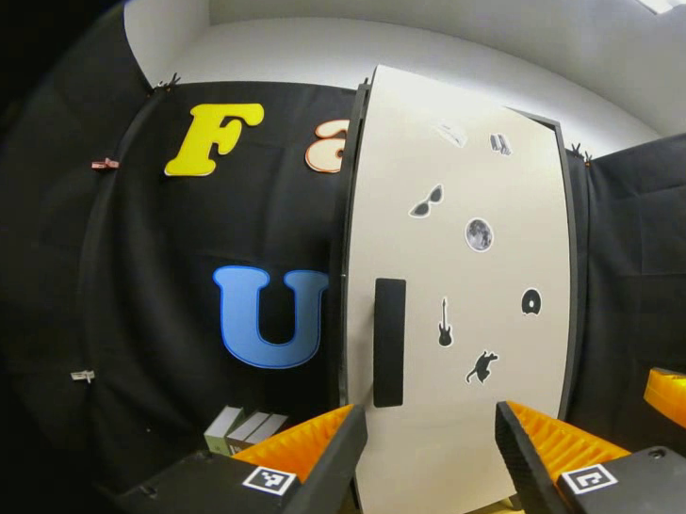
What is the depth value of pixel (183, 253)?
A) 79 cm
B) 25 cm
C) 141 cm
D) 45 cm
A

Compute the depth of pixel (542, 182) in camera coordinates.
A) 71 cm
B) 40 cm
B

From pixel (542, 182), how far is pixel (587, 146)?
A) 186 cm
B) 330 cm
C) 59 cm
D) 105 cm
D

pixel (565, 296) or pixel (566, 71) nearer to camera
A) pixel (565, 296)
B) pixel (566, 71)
A

